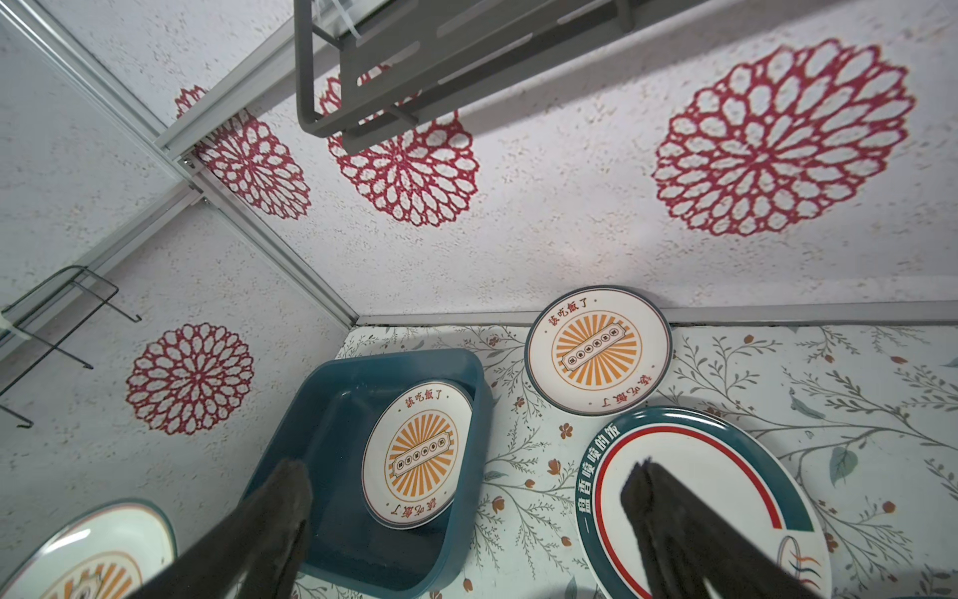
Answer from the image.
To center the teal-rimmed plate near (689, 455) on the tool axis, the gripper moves 0.206 m to the right and 0.188 m down.
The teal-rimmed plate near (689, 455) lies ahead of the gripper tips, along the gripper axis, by 0.155 m.
